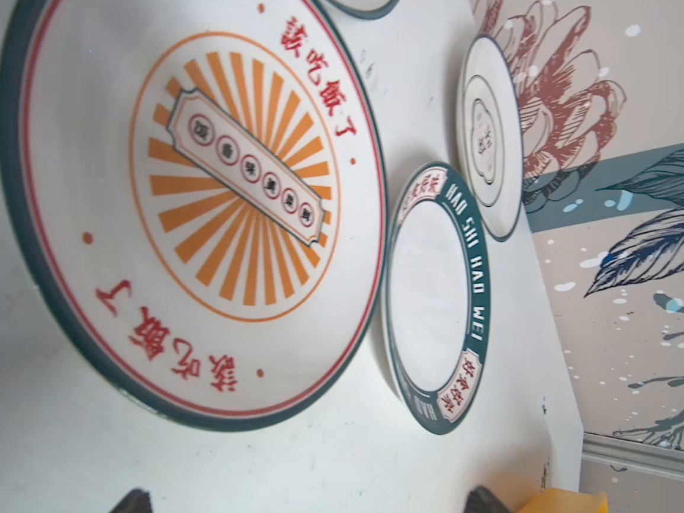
Input: If you stretched a string from pixel (429,276) straight to the orange sunburst plate at (196,176), how long would it be? (Unit: centimeters) Reply in plain English.
Output: About 20.2 cm, straight-line.
Input: If you stretched a string from pixel (665,290) straight to pixel (603,140), how long would it be? (Unit: centimeters) Reply in plain English.
Output: About 25.2 cm, straight-line.
Input: If you stretched a string from pixel (230,273) straight to pixel (670,148), how long would it be? (Unit: centimeters) Reply in plain English.
Output: About 51.1 cm, straight-line.
Input: If you stretched a string from pixel (447,273) straight to pixel (159,7), how long would it be? (Unit: centimeters) Reply in plain English.
Output: About 26.0 cm, straight-line.
Input: Does the orange sunburst plate at (196,176) fall at a range of less than 7 cm from the camera? (yes/no)
Output: no
Input: depth of pixel (603,140) relative to pixel (159,7), how much more
(Unit: centimeters) Reply in plain English.
Output: About 34.5 cm.
Input: Estimate depth: pixel (665,290). (Unit: centimeters) Reply in plain English.
Output: Roughly 59.3 cm from the viewpoint.
Input: Check if pixel (447,273) is closer to camera than pixel (230,273). (yes/no)
Output: no
